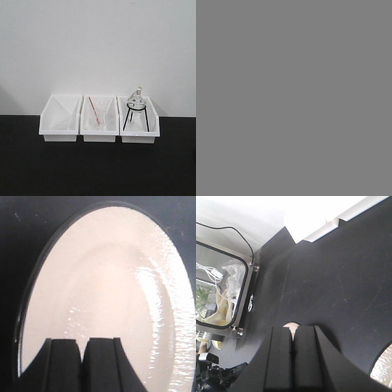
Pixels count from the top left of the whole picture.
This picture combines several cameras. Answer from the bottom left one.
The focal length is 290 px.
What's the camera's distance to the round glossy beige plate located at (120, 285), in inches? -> 10.7
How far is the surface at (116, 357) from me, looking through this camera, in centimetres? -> 9.6
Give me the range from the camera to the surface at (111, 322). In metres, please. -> 0.263
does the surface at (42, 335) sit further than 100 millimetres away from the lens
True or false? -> true
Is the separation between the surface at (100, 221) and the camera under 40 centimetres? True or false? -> true
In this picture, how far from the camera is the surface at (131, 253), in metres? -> 0.271
